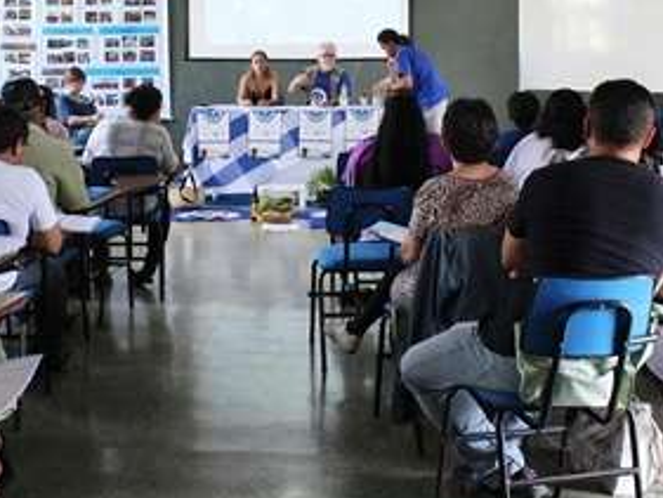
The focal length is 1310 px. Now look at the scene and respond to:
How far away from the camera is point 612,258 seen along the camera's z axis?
3.32 m

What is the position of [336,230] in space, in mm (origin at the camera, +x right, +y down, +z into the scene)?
(18, -76, 5264)

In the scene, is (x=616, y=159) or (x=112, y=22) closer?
(x=616, y=159)

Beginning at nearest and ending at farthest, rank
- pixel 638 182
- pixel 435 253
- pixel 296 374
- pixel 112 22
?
pixel 638 182 < pixel 435 253 < pixel 296 374 < pixel 112 22

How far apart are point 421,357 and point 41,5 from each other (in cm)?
1058

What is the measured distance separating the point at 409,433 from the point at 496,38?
9.35 meters

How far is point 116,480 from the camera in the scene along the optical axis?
3.95 meters

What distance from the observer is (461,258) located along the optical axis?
151 inches

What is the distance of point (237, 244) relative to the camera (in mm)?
8911

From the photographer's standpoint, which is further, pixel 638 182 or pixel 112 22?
pixel 112 22

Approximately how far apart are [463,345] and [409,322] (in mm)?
707

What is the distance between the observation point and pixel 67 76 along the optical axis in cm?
1257

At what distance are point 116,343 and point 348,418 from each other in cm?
154

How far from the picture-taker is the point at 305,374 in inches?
208

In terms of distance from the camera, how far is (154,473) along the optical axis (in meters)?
4.03

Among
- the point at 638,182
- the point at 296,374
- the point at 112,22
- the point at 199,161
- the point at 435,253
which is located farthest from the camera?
the point at 112,22

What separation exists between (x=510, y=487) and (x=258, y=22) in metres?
10.00

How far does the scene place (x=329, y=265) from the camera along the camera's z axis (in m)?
5.24

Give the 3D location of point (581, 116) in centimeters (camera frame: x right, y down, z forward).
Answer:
(99, -52, 524)

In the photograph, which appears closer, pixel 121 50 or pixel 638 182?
pixel 638 182

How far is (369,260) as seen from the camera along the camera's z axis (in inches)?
206

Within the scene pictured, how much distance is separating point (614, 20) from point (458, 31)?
1.64m

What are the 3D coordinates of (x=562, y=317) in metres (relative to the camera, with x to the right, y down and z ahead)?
(0.56, 0.17, 3.23)
